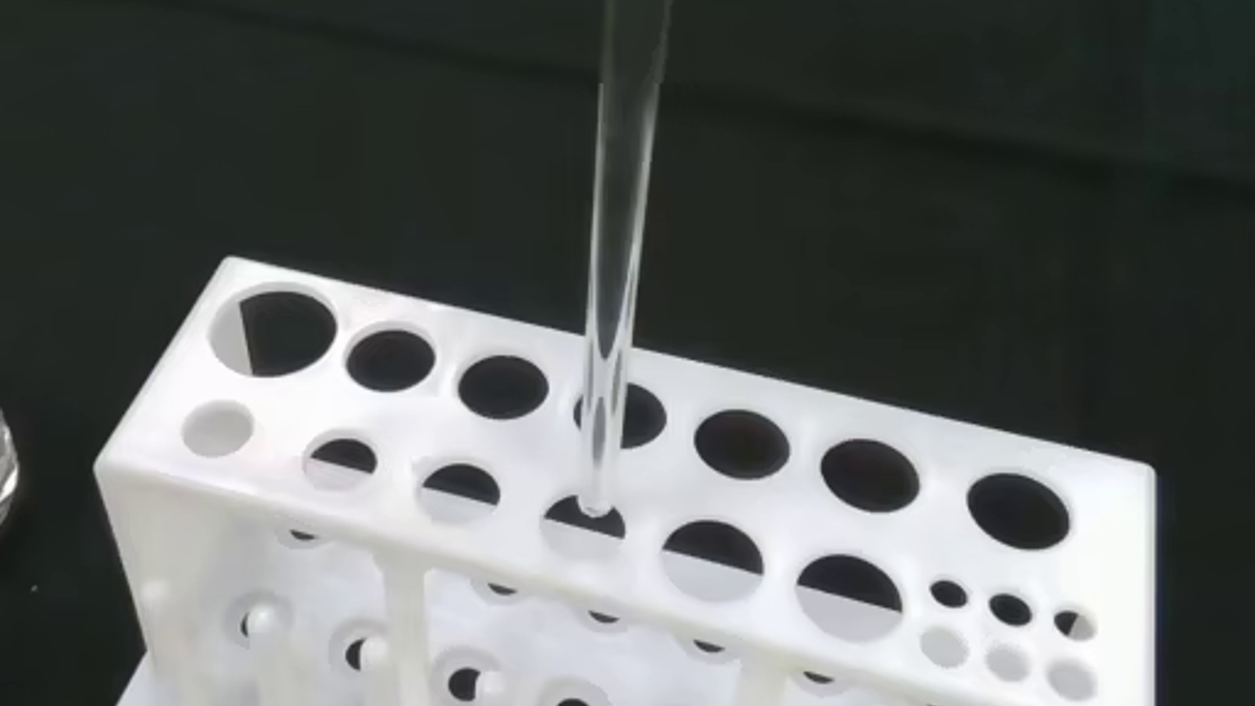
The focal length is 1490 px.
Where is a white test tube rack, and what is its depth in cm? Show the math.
Location: (667, 596)
Edge pixels: (111, 523), (1155, 523)
Apparent span = 1155 − 111 = 1044 px
True span ≈ 23.5 cm
Depth = focal length × true span / apparent span = 1490 × 23.5 / 1044 = 33.5 cm
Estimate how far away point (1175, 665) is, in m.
0.40
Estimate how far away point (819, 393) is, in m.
0.35
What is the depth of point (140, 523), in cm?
35.4
